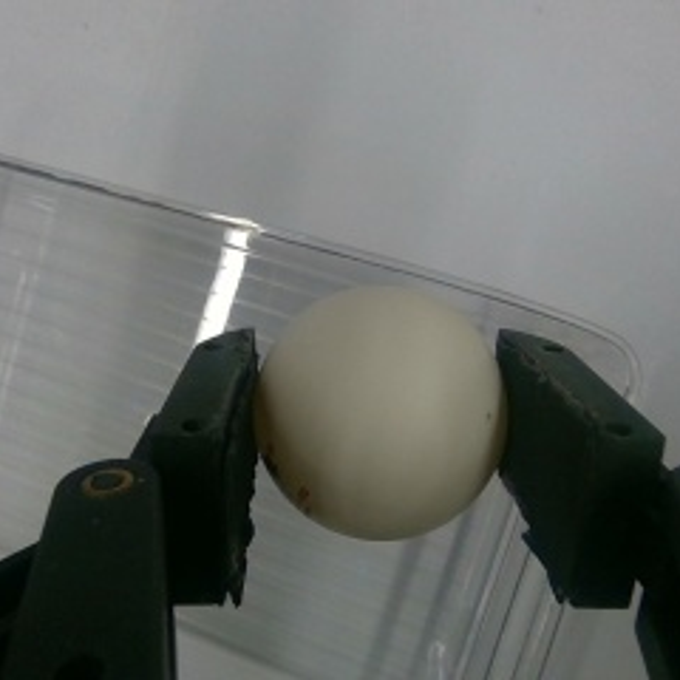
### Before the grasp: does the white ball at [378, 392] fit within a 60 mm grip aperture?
yes

